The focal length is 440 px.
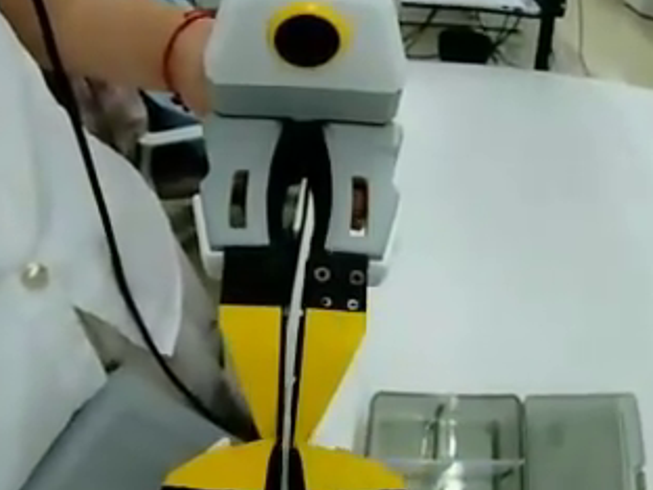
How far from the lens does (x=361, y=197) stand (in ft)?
0.55

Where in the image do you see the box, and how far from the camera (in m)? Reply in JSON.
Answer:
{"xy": [513, 470], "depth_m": 0.279}

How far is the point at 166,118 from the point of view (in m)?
0.98

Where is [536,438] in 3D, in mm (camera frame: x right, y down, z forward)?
(165, 146, 290)

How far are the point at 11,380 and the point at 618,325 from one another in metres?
0.49

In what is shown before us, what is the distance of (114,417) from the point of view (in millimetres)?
219

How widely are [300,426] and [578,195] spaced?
510mm

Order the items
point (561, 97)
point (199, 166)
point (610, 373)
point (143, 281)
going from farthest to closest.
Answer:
point (199, 166) > point (561, 97) > point (610, 373) > point (143, 281)

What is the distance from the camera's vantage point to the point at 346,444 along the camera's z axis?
32.9 centimetres

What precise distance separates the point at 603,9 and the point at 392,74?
4476 mm

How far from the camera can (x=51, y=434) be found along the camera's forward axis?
18.1cm

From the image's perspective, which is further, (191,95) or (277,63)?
(191,95)

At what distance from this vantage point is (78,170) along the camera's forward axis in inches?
8.07

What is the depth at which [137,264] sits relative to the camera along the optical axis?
0.26m

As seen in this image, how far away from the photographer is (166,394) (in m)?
0.26

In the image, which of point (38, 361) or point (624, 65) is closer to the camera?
point (38, 361)

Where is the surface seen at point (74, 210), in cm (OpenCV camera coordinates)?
(-12.5, -1.8, 19.6)

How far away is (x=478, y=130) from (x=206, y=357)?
471 mm
